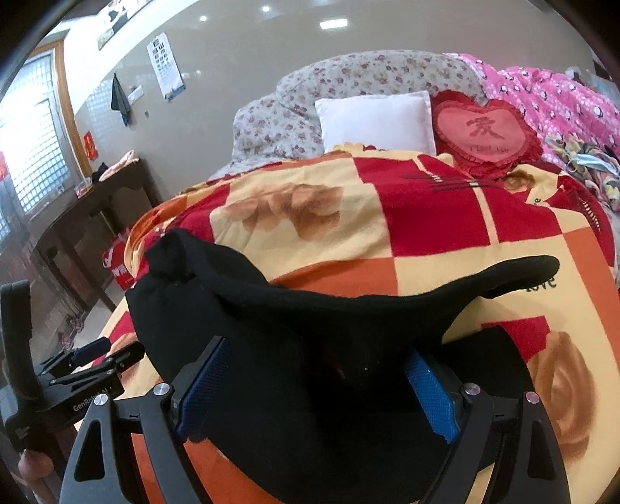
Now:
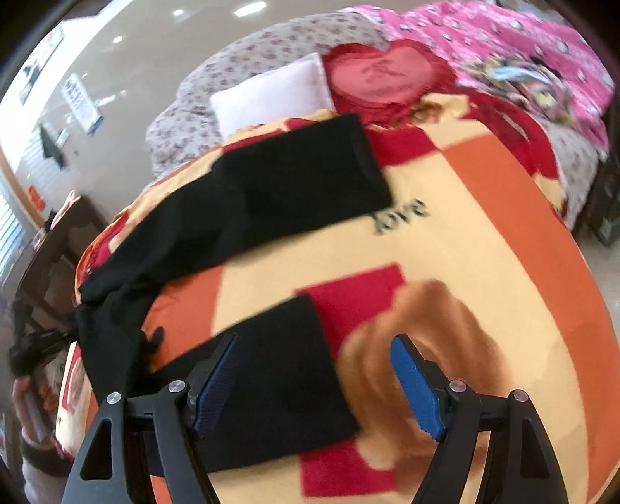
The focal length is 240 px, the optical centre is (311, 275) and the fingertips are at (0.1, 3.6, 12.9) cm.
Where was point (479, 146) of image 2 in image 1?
[584, 238]
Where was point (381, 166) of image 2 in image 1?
[525, 236]
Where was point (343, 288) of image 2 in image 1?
[519, 328]
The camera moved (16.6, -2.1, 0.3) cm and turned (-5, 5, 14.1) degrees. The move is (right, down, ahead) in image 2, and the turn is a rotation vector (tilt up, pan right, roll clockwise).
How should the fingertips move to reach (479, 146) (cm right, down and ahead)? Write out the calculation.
Same point in image 1: (584, 238)
Lens distortion: too large to triangulate
Depth by eye ≈ 18.0 cm
Right of the camera ≈ 17.8 cm
Down from the camera ≈ -13.6 cm
Offset = (right, down, depth) - fingertips = (17.8, -13.6, 18.0) - (0.1, 3.6, 12.9) = (17.7, -17.2, 5.1) cm
Would the fingertips close on that exact spot? no
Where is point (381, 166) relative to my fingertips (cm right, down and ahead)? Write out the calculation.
Same point in image 1: (525, 236)
Lens distortion: too large to triangulate
Depth by eye ≈ 21.8 cm
Right of the camera ≈ 7.1 cm
Down from the camera ≈ -11.1 cm
Offset = (right, down, depth) - fingertips = (7.1, -11.1, 21.8) - (0.1, 3.6, 12.9) = (7.0, -14.7, 8.9) cm
Would the fingertips close on that exact spot? no
